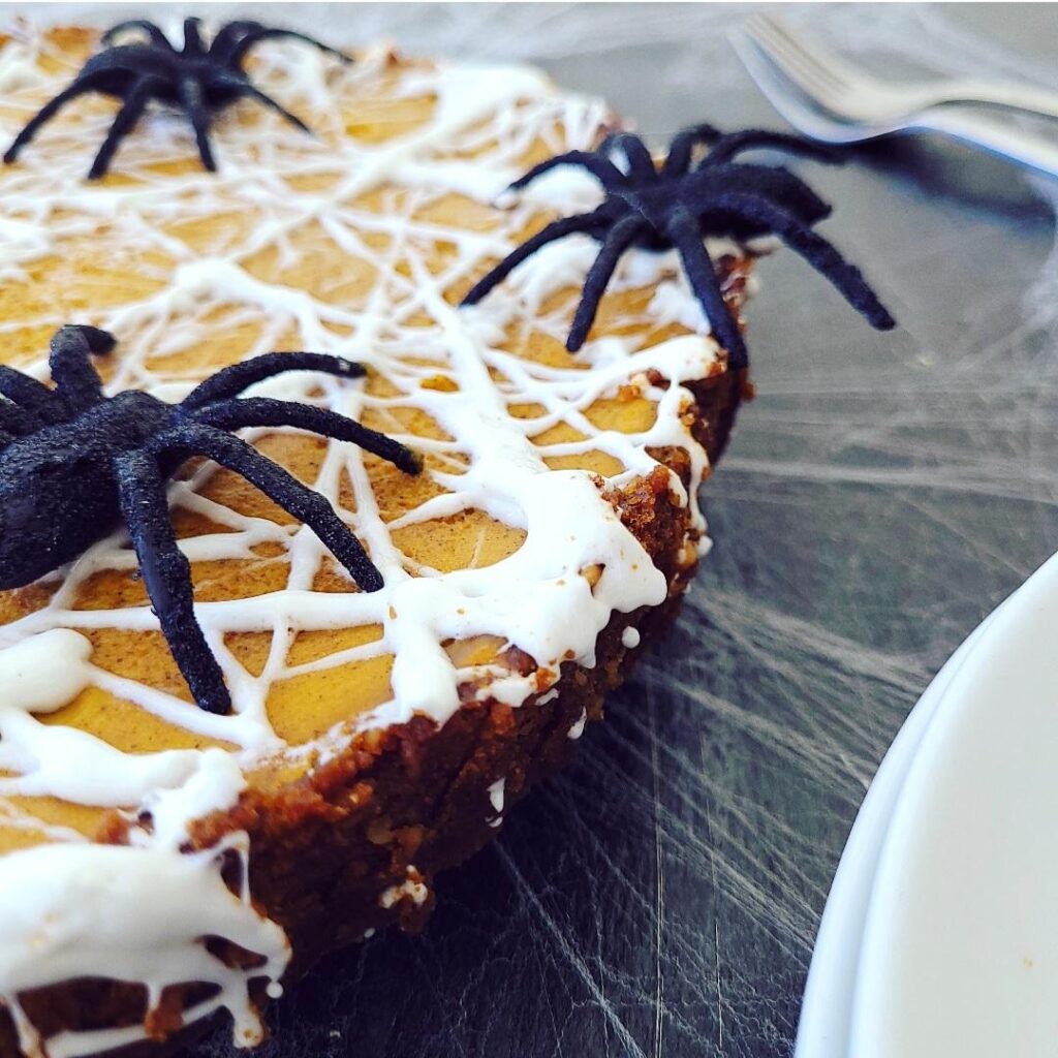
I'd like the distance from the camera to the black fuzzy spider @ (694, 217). The depth is 24.0 centimeters.
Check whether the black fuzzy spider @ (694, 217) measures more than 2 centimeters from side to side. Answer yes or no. yes
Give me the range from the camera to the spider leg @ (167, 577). Depth: 18.4 centimeters.
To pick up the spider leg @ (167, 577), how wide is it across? Looks like 0.6 centimeters.
